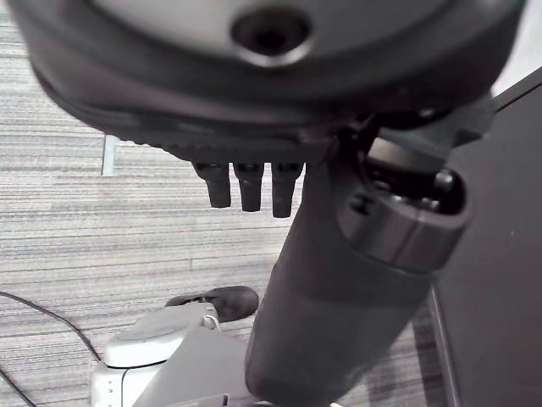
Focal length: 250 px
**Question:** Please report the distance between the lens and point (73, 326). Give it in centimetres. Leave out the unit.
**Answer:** 53.4

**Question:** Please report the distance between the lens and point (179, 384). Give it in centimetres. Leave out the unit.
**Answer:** 17.1

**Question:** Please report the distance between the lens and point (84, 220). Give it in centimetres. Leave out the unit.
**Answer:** 58.6

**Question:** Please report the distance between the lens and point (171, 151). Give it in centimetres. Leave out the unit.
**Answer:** 8.0

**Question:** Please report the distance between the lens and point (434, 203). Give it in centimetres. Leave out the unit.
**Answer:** 5.5

